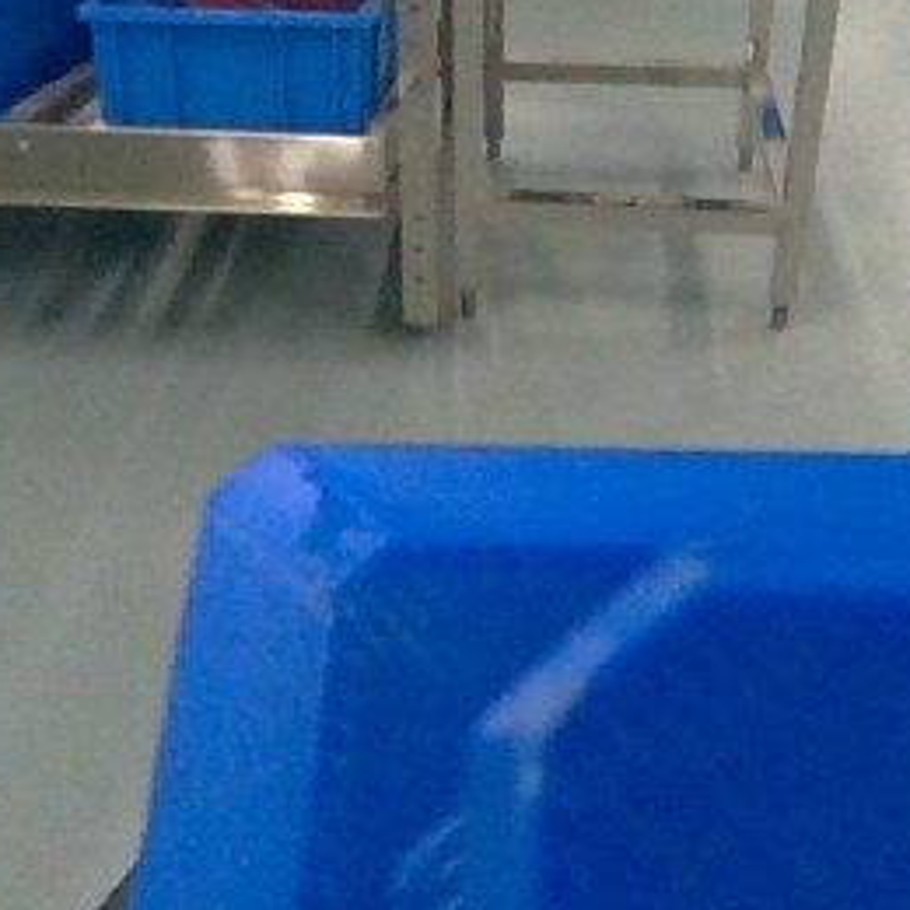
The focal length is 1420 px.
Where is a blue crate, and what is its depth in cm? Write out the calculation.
Location: (176, 68)
Endpoints: (96, 38), (386, 38)
Apparent span = 386 - 96 = 290 px
Physical span ≈ 35.0 cm
Distance from the camera = focal length · physical span / apparent span = 1420 · 35.0 / 290 = 171.4 cm
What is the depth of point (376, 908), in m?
0.063
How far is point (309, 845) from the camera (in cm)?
6.7
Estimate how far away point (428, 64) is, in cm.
185.2
